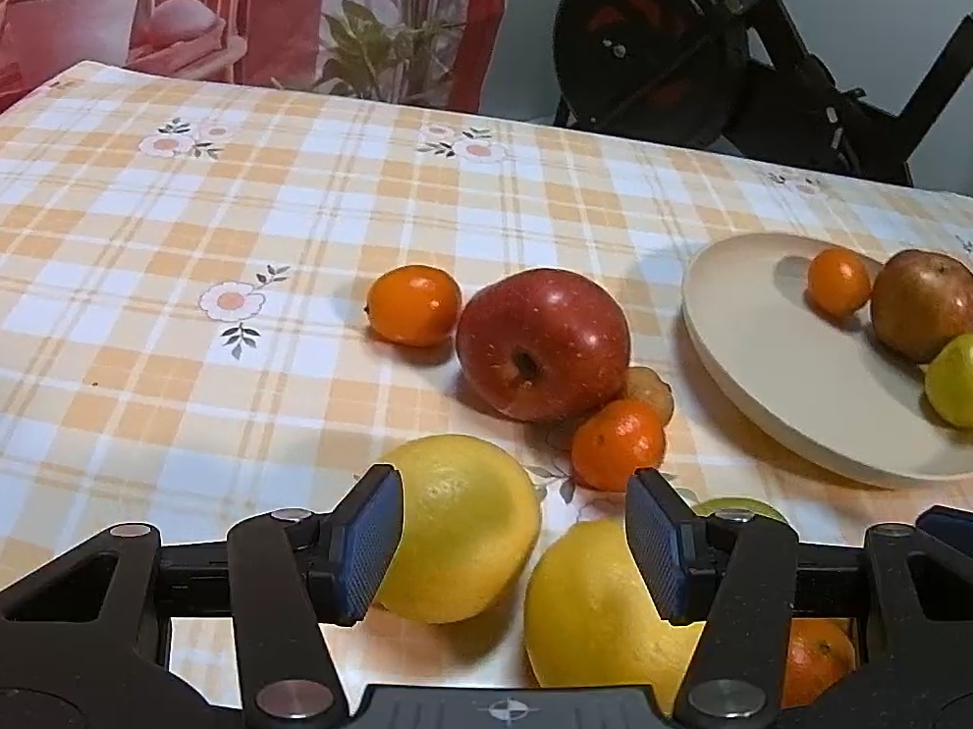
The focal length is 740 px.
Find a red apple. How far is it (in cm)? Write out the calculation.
Pixel: (538, 341)
Opposite edges: (461, 369), (625, 320)
Span in the image = √((625 − 461)² + (369 − 320)²) = 171 px
Actual span ≈ 6.5 cm
Distance from the camera = focal length × actual span / span in the image = 740 × 6.5 / 171 = 28.1 cm
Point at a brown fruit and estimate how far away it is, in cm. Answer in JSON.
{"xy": [926, 297], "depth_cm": 33.9}
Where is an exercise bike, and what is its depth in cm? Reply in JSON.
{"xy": [653, 23], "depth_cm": 137.6}
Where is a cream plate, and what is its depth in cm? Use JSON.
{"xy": [822, 387], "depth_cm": 34.0}
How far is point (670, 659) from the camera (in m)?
0.17
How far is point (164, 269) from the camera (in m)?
0.33
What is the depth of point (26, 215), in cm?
34.4
